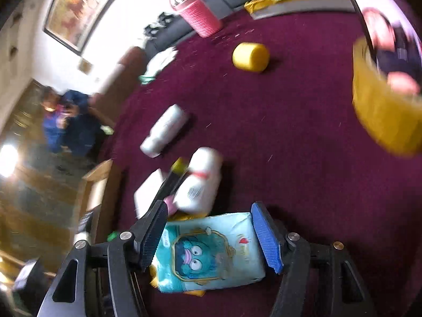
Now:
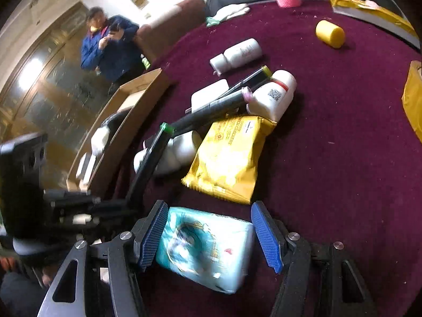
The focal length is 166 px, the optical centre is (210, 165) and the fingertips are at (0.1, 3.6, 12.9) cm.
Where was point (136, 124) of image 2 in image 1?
[108, 217]
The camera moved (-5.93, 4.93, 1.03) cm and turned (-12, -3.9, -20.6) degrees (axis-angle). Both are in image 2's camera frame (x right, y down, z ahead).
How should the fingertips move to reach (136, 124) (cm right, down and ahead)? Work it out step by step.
Match in image 1: (108, 217)
Lens distortion: too large to triangulate
Depth by eye ≈ 25.8 cm
Right of the camera ≈ -12.8 cm
Down from the camera ≈ -7.2 cm
From the fingertips = (right, down, depth) - fingertips = (-12.8, -7.2, 25.8) - (0.1, 3.6, 12.9) = (-12.9, -10.8, 12.9) cm
If I closed now, would that point be between the fingertips? no
